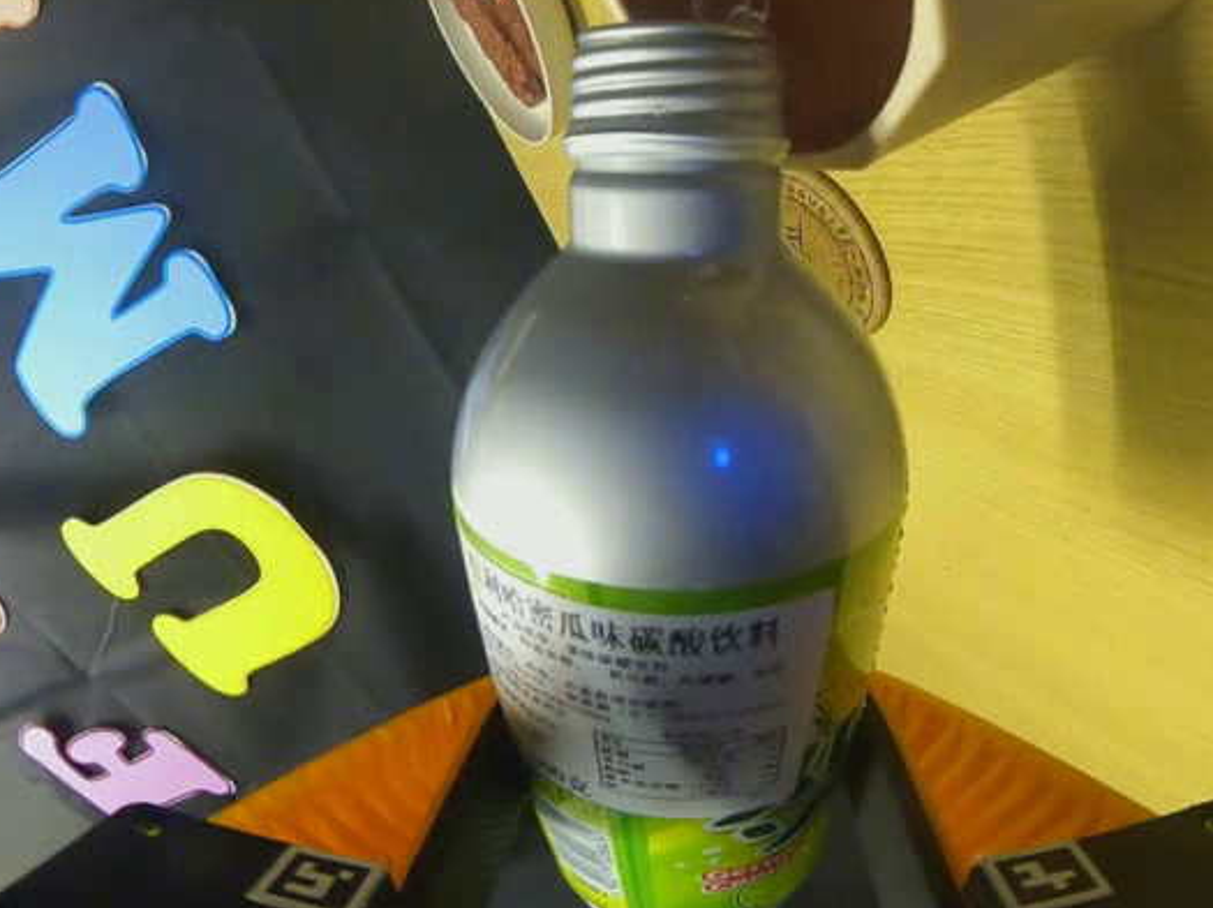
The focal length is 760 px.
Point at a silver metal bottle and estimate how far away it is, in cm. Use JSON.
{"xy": [680, 479], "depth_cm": 8.0}
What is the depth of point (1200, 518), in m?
0.23
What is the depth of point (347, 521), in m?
0.77
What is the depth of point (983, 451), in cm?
33.5
